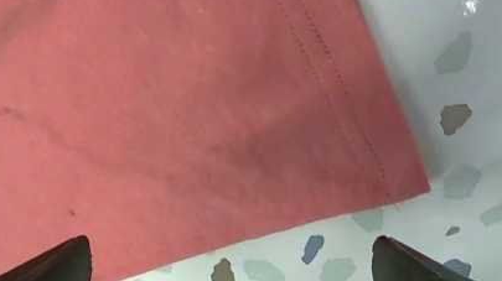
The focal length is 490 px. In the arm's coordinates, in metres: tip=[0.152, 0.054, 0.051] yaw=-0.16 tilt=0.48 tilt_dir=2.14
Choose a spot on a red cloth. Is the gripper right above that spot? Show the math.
Red cloth: pixel (141, 71)
Going straight down, the gripper lands at: (270, 181)
Offset right in the image ≈ -0.050 m
Offset up in the image ≈ 0.039 m
Image right, in the arm's axes = (cos(yaw), sin(yaw)) = (cos(-0.16), sin(-0.16)) = (0.987, -0.159)
Image up, in the arm's axes = (-sin(yaw), cos(yaw)) = (0.159, 0.987)
Move = offset right * image right + offset up * image up = -0.050 * (0.987, -0.159) + 0.039 * (0.159, 0.987) = (-0.043, 0.046) m
Goal = tip + move = (0.152, 0.054) + (-0.043, 0.046) = (0.109, 0.100) m
Distance to move = sqrt((-0.043)^2 + 0.046^2) = 0.063 m
Lined up (within 0.02 m)? 0.063 >= 0.02, so no
